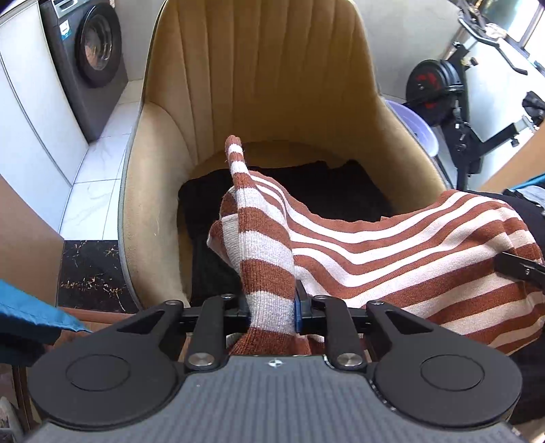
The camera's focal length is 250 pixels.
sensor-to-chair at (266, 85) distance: 476mm.
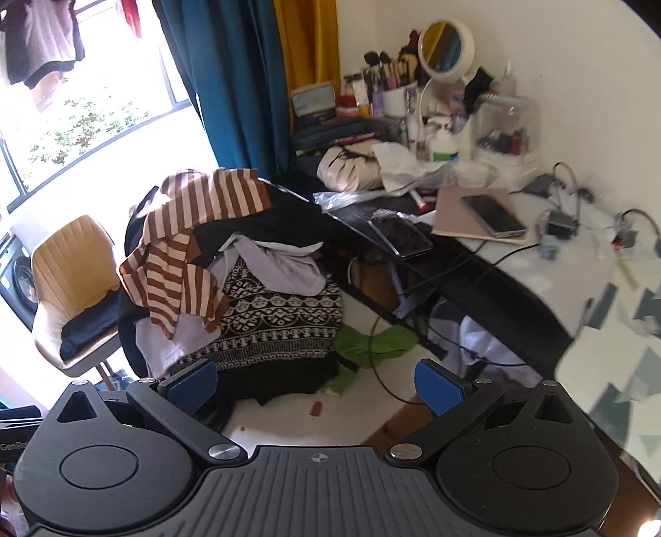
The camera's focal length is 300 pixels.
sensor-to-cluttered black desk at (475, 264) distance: 486mm.
